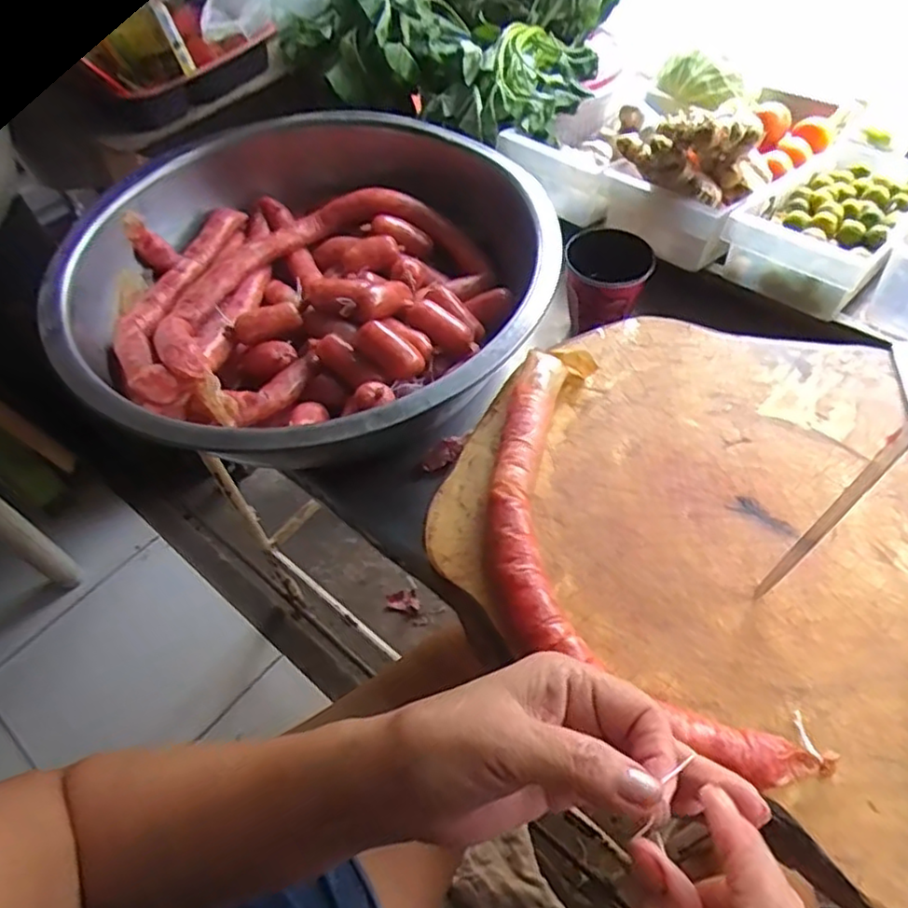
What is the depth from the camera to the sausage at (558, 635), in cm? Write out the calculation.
Edges: (529, 353), (820, 774)
Physical span across the line of sight ≈ 32.3 cm
Apparent span = √((820 − 529)² + (774 − 353)²) = 512 px
Focal length ≈ 660 px
Depth = focal length × physical span / apparent span = 660 × 32.3 / 512 = 41.6 cm
